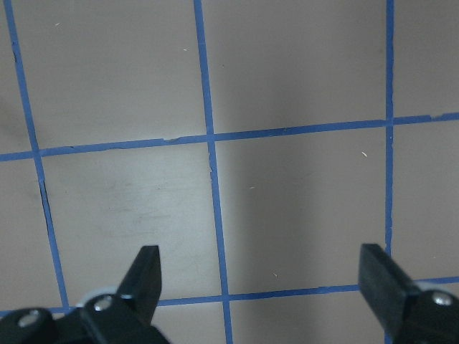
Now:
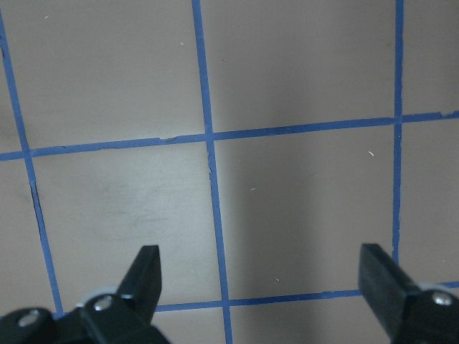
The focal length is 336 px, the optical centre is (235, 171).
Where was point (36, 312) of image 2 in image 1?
on the gripper
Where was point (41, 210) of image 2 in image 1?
[50, 207]
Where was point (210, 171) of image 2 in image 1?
[211, 170]
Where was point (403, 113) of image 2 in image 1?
[394, 116]
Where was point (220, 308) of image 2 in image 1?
[220, 303]
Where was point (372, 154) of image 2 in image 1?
[365, 154]
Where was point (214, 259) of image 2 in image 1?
[214, 255]
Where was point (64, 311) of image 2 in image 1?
[69, 305]
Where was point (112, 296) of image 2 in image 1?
on the gripper
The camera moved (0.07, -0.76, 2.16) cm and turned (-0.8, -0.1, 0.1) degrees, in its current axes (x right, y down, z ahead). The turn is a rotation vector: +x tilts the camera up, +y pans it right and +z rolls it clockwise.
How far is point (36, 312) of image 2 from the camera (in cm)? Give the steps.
Match in image 1: it moves with the camera, so can't triangulate
Depth ≈ 9.6 cm
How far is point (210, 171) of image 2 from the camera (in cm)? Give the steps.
Match in image 1: (211, 170)
Lens distortion: small
Without the rotation = (211, 170) rotated by (0.8, 0.1, -0.1) degrees = (212, 165)
Disparity in y = 165 − 171 = -6 px, too small to triangulate
Depth ≈ 43.8 cm
